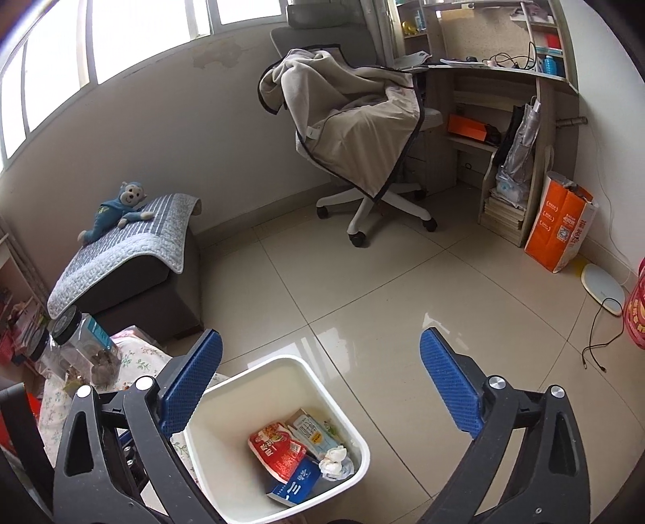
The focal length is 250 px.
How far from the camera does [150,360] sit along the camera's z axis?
39.1 centimetres

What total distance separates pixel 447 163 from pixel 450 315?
3.132ft

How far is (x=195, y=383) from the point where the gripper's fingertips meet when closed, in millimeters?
71

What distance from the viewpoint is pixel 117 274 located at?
1.675 ft

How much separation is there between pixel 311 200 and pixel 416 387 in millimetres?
1103

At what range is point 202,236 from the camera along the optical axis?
1194 mm

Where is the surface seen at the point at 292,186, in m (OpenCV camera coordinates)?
(-0.160, -0.413, 1.292)

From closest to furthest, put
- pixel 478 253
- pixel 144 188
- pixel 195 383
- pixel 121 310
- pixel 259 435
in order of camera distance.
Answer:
pixel 195 383, pixel 259 435, pixel 121 310, pixel 478 253, pixel 144 188

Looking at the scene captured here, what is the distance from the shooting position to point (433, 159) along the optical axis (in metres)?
1.145

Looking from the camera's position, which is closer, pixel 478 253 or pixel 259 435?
pixel 259 435

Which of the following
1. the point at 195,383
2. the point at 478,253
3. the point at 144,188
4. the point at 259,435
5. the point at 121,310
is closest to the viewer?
the point at 195,383

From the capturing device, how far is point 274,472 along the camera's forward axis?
31.6 cm

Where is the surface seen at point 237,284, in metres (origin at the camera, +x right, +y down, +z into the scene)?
(-0.335, 0.083, 0.938)

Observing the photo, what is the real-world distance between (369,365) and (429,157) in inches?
41.91

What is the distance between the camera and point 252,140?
1.073 m

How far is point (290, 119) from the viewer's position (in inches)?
43.09

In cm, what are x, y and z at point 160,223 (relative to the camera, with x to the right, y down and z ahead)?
(-51.6, -12.6, 66.3)

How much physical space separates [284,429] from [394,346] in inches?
14.22

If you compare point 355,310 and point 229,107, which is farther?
point 229,107

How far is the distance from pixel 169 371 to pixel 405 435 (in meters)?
0.554

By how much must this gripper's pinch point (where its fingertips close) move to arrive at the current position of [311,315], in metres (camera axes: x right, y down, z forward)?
(-0.036, 0.125, 0.632)

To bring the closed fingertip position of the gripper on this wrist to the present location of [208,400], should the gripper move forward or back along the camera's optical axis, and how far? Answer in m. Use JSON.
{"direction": "forward", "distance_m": 0.184}

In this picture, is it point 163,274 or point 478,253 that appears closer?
point 163,274

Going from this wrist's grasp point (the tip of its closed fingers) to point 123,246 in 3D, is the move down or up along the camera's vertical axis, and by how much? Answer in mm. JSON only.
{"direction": "up", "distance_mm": 86}

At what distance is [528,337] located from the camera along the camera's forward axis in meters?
0.514

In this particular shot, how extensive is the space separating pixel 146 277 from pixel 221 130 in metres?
0.783

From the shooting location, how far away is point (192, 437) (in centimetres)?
26.2
